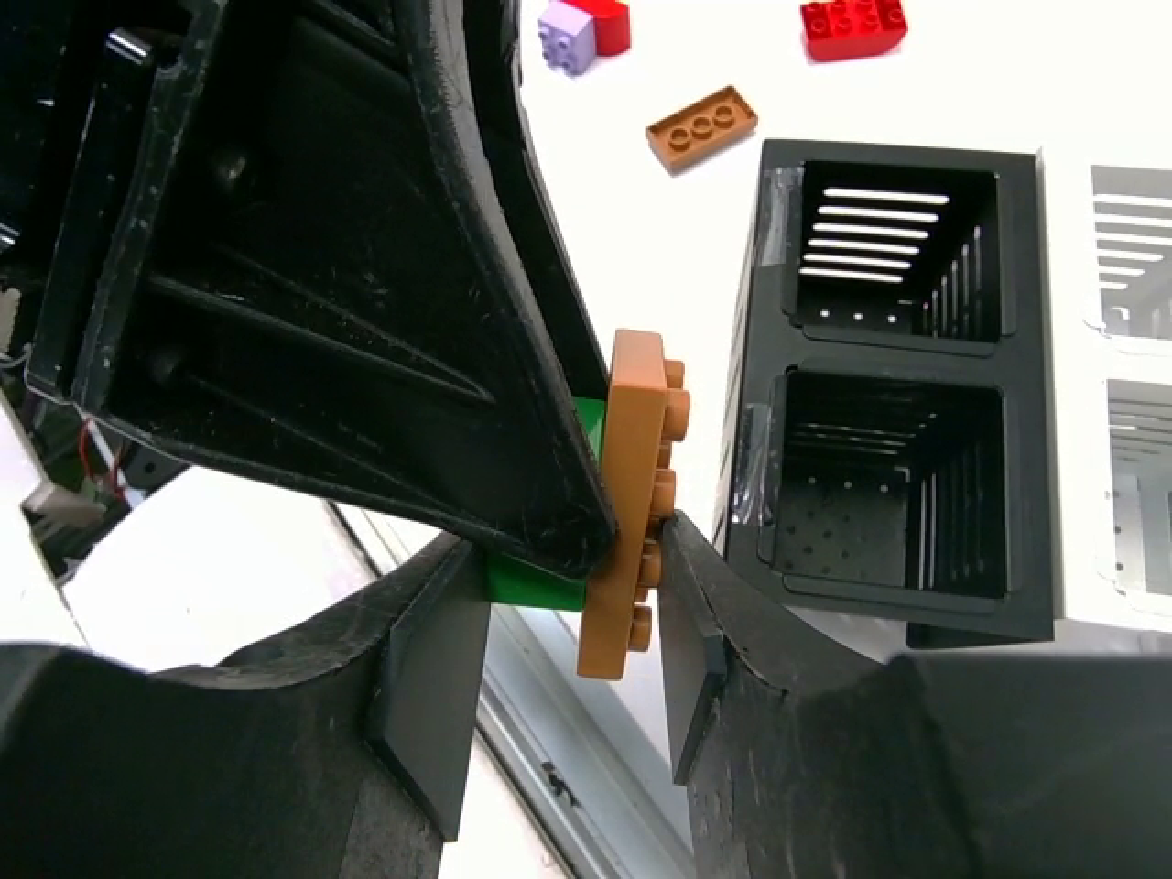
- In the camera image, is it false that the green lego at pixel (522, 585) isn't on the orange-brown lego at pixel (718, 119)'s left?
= yes
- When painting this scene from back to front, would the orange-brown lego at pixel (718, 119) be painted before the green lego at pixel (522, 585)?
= yes
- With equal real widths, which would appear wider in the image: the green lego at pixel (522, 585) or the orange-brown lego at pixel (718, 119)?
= the green lego
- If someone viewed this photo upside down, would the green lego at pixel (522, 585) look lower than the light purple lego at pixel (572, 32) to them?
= no
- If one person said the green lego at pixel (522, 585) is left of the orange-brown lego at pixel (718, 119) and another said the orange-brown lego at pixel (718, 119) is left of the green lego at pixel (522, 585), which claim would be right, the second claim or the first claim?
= the first claim
